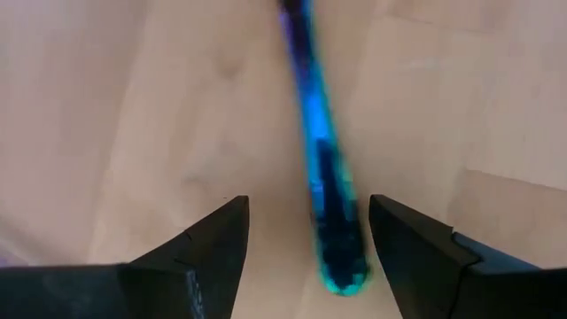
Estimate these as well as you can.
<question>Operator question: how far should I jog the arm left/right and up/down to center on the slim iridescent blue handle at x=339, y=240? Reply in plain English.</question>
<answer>Shift it 0.011 meters to the right and 0.012 meters down.</answer>
